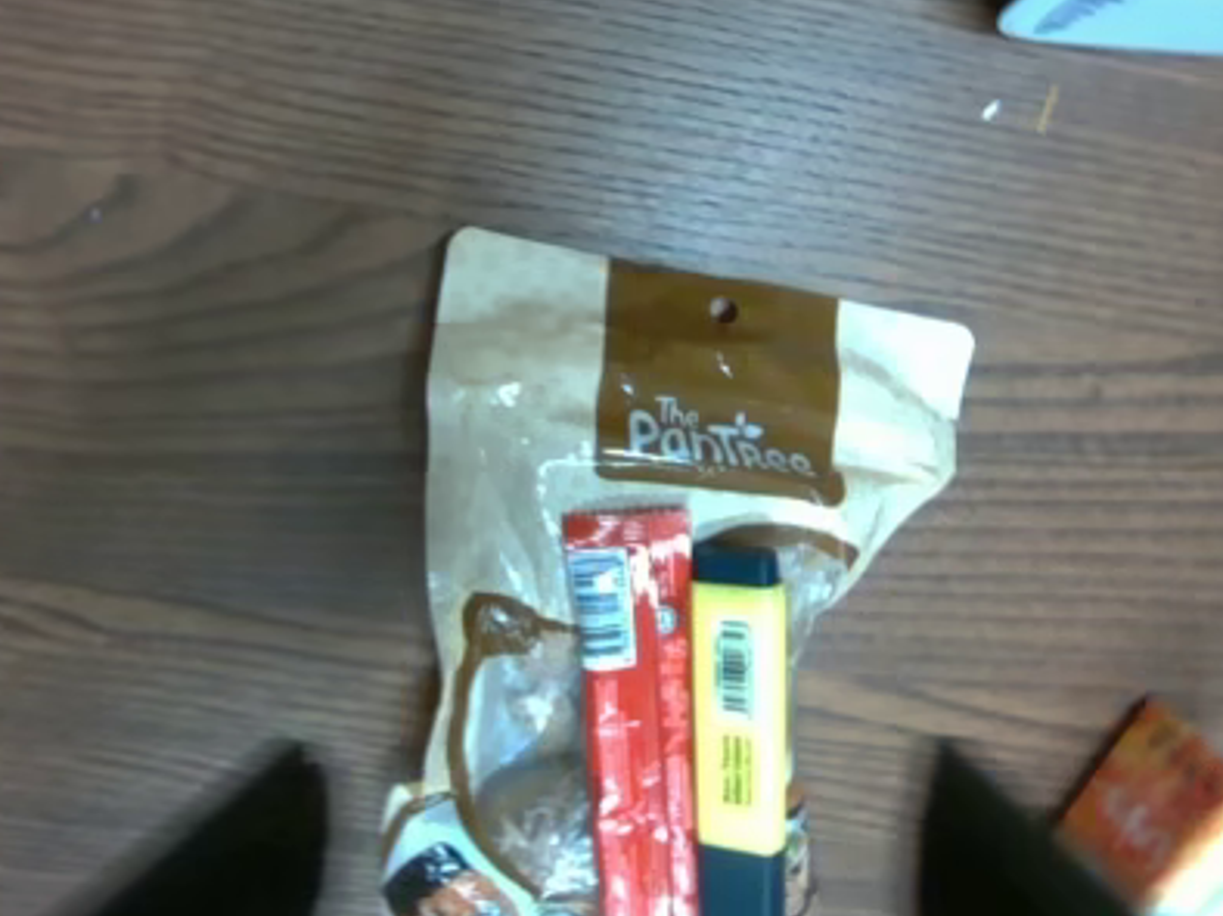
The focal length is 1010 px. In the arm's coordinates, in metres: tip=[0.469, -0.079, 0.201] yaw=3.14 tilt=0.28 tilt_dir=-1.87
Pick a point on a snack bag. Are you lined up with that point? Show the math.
Snack bag: pixel (672, 405)
Going straight down, the gripper lands at: (544, 445)
Gap right in the picture ≈ 0.034 m
Gap up in the picture ≈ 0.009 m
Picture right, in the arm's axes = (cos(yaw), sin(yaw)) = (cos(3.14), sin(3.14)) = (-1.000, 0.002)
Picture up, in the arm's axes = (-sin(yaw), cos(yaw)) = (-0.002, -1.000)
Move = gap right * picture right + gap up * picture up = 0.034 * (-1.000, 0.002) + 0.009 * (-0.002, -1.000) = (-0.034, -0.009) m
Goal = tip + move = (0.469, -0.079) + (-0.034, -0.009) = (0.435, -0.088) m
Distance to move = sqrt((-0.034)^2 + (-0.009)^2) = 0.035 m
Lined up (within 0.02 m)? 0.035 >= 0.02, so no
